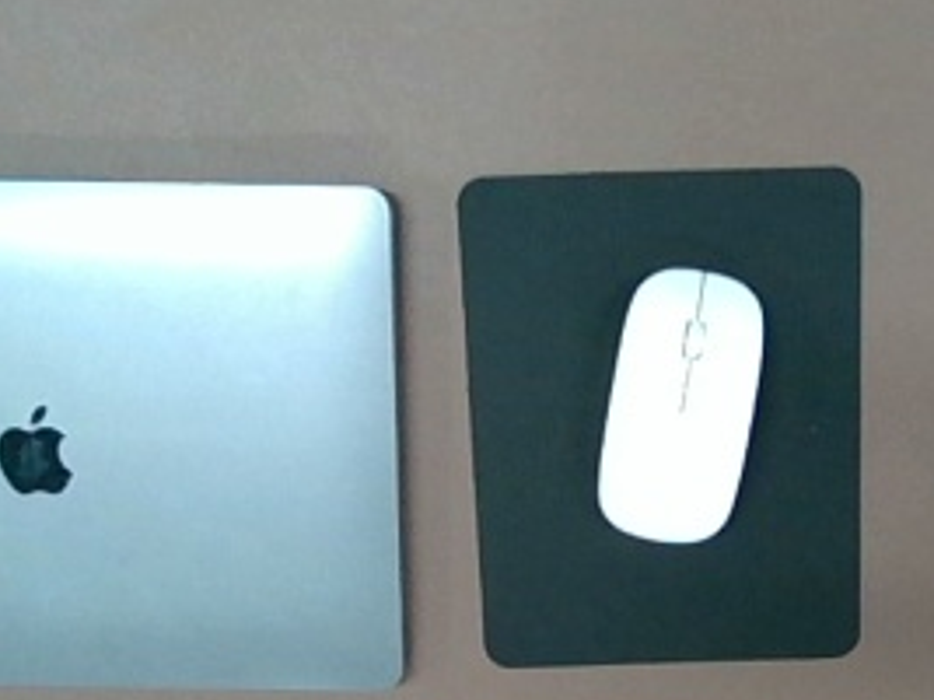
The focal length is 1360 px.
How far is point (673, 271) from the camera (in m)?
0.55
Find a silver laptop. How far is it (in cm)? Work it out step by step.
Pixel: (1, 428)
Edges: (8, 684), (15, 184)
Size in pixels = √((15 − 8)² + (684 − 184)²) = 500 px
Actual size ≈ 21.2 cm
Depth = focal length × actual size ÷ size in pixels = 1360 × 21.2 ÷ 500 = 57.7 cm
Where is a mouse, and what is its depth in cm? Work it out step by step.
Pixel: (690, 348)
Edges: (659, 539), (704, 270)
Size in pixels = √((704 − 659)² + (539 − 270)²) = 273 px
Actual size ≈ 11.0 cm
Depth = focal length × actual size ÷ size in pixels = 1360 × 11.0 ÷ 273 = 54.8 cm
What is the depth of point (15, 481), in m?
0.56
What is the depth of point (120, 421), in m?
0.56
